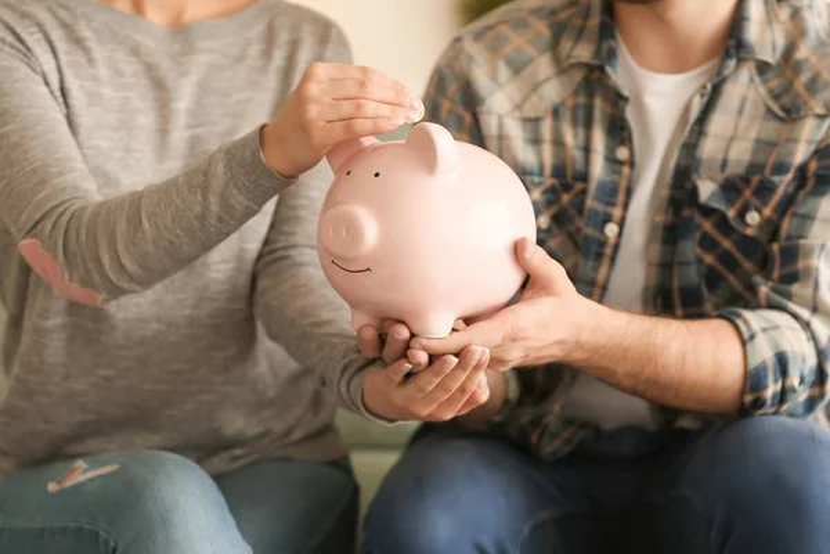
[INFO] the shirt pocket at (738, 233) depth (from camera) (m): 1.71
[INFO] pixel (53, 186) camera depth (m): 1.58
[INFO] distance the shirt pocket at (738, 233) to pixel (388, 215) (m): 0.50
